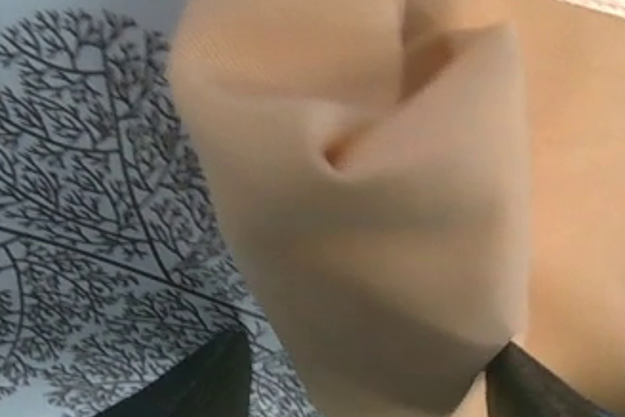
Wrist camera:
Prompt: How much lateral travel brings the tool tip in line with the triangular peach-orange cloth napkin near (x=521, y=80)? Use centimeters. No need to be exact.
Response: right by 3

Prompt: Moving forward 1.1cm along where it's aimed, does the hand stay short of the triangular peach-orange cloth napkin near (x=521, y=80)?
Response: yes

